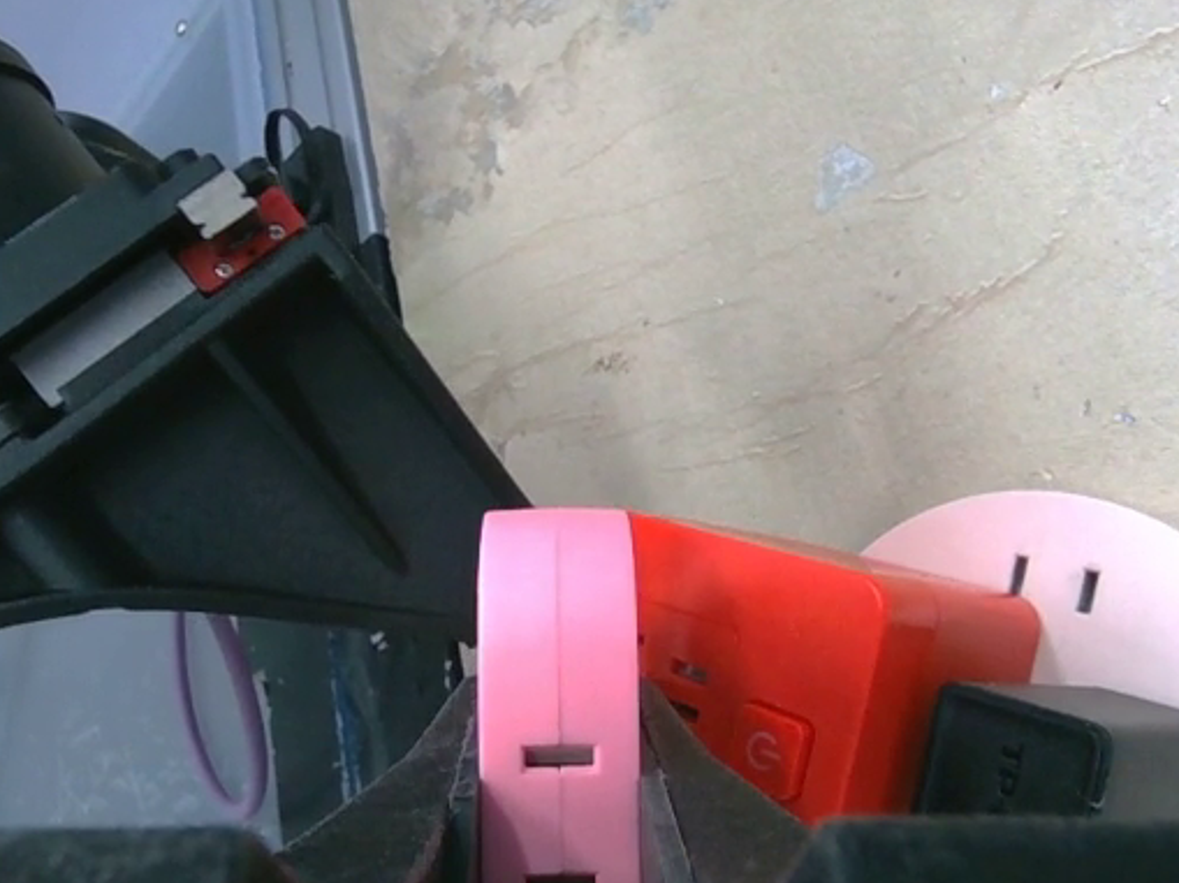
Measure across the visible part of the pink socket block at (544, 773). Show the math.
Physical size ≈ 1.5 cm
Opposite edges: (481, 774), (638, 772)
Apparent size = √((638 - 481)² + (774 - 772)²) = 157 px
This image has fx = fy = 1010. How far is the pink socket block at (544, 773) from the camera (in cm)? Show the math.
Distance = focal length · physical size / apparent size = 1010 · 1.5 / 157 = 9.6 cm
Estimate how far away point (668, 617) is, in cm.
16.9
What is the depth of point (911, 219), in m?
0.246
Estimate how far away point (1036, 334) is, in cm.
22.1
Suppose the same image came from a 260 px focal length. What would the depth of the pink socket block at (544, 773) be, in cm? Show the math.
Distance = focal length · physical size / apparent size = 260 · 1.5 / 157 = 2.5 cm
